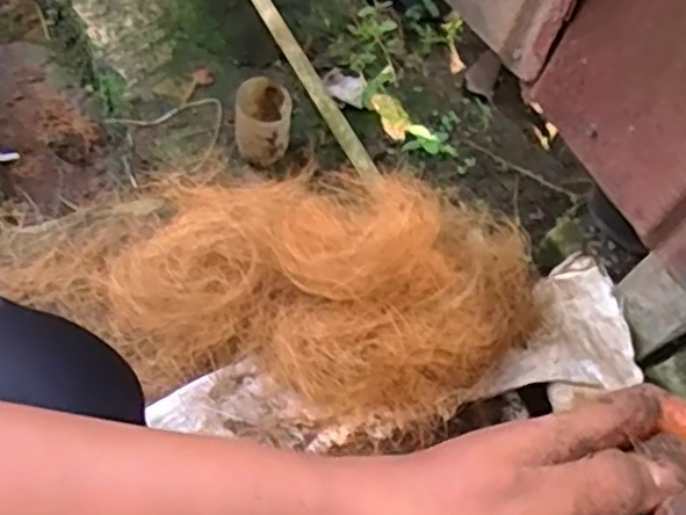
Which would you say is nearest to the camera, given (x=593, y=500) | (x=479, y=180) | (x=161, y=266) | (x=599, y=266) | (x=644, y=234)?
(x=593, y=500)

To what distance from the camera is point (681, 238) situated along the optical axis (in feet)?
1.957

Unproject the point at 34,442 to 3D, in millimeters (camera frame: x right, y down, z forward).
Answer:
(-118, 70, 281)

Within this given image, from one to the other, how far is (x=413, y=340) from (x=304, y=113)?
37.8cm

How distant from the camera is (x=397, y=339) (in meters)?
0.691

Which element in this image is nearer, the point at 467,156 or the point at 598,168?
the point at 598,168

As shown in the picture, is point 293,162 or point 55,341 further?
point 293,162

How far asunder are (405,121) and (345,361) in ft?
1.279

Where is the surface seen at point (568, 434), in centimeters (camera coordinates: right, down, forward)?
(8.4, 6.7, 28.3)

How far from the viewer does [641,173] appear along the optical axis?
24.48 inches

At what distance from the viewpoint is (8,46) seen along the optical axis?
3.756 feet

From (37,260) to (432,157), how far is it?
48.1 centimetres

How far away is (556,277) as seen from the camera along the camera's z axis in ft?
2.703

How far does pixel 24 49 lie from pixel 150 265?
0.624 m

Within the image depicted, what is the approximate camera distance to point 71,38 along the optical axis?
3.601ft

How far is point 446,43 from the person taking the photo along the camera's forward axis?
102.6cm

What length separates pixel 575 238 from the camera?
85.4cm

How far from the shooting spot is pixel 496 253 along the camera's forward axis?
74.1 centimetres

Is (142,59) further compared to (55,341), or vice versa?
(142,59)

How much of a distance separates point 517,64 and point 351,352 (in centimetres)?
31.1

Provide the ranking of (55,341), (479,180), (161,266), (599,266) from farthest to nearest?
(479,180) → (599,266) → (161,266) → (55,341)

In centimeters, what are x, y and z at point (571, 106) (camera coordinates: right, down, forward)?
(20.0, -13.3, 66.2)

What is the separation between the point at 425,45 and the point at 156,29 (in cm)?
36.1
